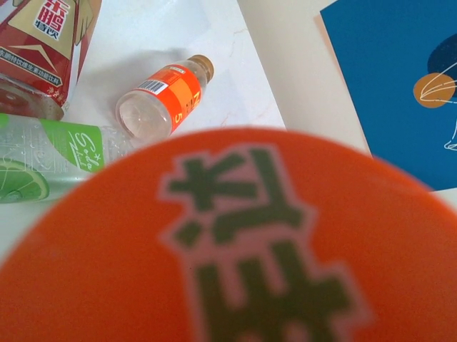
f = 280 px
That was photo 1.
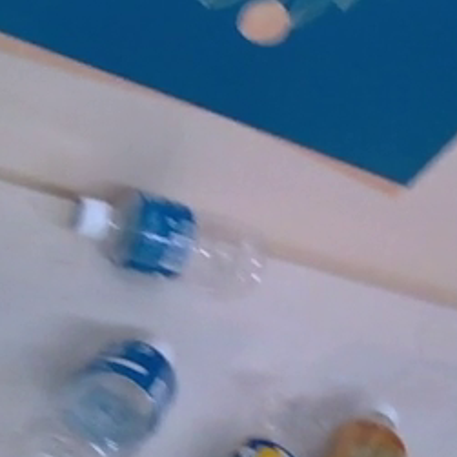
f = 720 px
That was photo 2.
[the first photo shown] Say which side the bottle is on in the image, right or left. Left
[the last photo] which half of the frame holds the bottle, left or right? Left
